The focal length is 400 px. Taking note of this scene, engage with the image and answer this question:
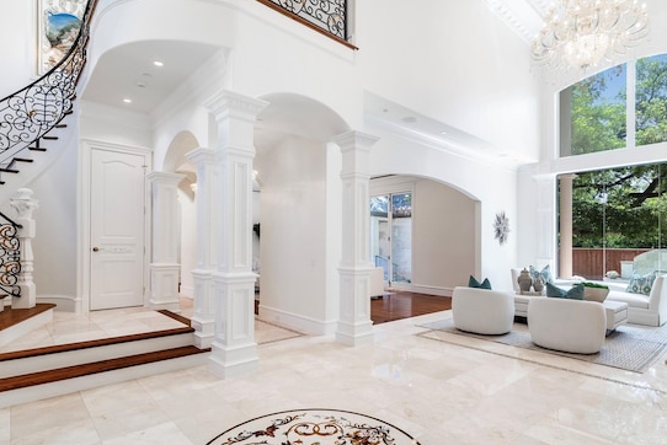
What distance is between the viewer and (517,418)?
308cm

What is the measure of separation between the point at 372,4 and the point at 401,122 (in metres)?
1.98

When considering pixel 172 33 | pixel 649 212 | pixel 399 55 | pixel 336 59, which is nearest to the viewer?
pixel 172 33

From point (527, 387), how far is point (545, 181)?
7.66 m

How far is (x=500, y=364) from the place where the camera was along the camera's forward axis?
4.39 m

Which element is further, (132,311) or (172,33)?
(132,311)

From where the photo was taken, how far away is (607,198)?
29.9 feet

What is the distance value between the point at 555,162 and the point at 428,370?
7724mm

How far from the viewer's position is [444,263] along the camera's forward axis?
10.3 metres

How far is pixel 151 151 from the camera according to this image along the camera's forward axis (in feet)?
21.2

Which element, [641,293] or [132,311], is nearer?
[132,311]

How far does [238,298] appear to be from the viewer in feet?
13.4

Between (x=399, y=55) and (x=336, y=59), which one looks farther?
(x=399, y=55)

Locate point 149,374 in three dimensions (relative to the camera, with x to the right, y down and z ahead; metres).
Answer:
(-1.83, 1.51, 4.01)

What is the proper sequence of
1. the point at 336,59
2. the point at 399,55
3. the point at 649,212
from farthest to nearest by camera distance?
the point at 649,212 → the point at 399,55 → the point at 336,59

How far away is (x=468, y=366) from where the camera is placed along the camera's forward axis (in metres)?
4.31

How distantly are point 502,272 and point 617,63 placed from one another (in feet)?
17.5

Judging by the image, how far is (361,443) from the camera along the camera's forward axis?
8.88 ft

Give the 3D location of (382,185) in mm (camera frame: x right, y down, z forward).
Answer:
(1423, -1104, 11778)

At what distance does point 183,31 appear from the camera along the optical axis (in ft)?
12.6

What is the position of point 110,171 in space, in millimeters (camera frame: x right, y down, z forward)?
(-3412, -781, 6116)

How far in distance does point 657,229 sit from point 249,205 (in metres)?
8.42

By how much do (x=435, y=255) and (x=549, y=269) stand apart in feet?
8.73
